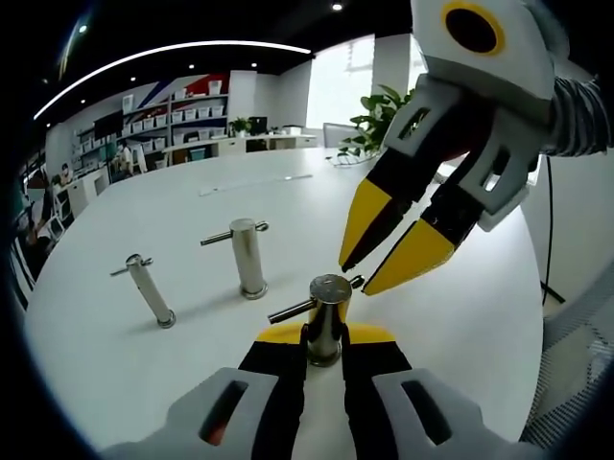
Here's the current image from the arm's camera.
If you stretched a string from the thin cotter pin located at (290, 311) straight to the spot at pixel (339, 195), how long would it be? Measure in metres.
~0.341 metres
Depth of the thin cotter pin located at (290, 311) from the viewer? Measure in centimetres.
~8.5 centimetres
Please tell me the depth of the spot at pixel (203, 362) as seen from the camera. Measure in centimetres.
~10.1 centimetres
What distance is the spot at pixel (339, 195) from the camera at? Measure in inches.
~15.9 inches
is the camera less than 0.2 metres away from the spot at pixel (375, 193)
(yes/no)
yes
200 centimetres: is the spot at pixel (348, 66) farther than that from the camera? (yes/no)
yes
